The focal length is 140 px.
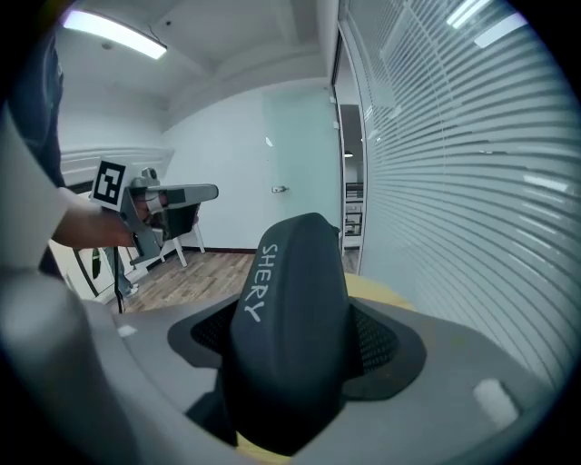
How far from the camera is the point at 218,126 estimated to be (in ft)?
5.19

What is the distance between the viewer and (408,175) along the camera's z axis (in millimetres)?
397

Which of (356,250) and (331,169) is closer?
(331,169)

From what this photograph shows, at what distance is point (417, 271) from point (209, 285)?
78.18 inches

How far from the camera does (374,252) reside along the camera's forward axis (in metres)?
0.72

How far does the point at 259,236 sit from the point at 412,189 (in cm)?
196.1

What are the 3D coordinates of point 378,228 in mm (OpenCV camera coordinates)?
(469, -9, 675)

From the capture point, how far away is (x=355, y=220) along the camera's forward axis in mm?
1992

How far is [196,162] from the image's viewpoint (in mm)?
1830

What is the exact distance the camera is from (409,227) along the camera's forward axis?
418mm

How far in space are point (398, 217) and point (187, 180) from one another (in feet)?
9.31

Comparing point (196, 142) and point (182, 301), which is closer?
point (182, 301)

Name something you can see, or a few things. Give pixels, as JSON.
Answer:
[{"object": "glasses case", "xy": [291, 322]}]

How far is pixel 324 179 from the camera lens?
63.87 inches

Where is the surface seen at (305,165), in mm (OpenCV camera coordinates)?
(166, -798, 1602)

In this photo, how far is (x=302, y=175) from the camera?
1.65 metres

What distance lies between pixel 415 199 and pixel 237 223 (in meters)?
2.14
